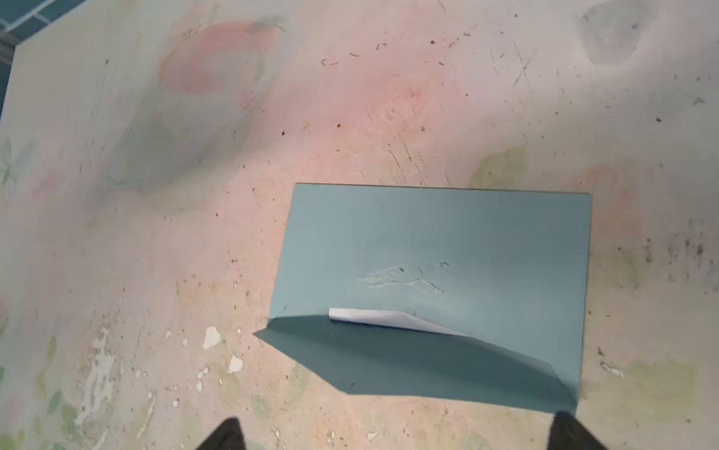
Q: The spot at (x=79, y=395) or the spot at (x=358, y=428): which one is farther away from the camera?
A: The spot at (x=79, y=395).
Q: The spot at (x=513, y=239) or the spot at (x=242, y=255): which one is farther away from the camera?
A: The spot at (x=242, y=255).
Q: The spot at (x=198, y=289) or the spot at (x=620, y=160): which one is farther away from the camera?
A: The spot at (x=198, y=289).
Q: How far is the spot at (x=620, y=160) from the spot at (x=513, y=239)? Roughly is fine.
A: Approx. 74 mm.
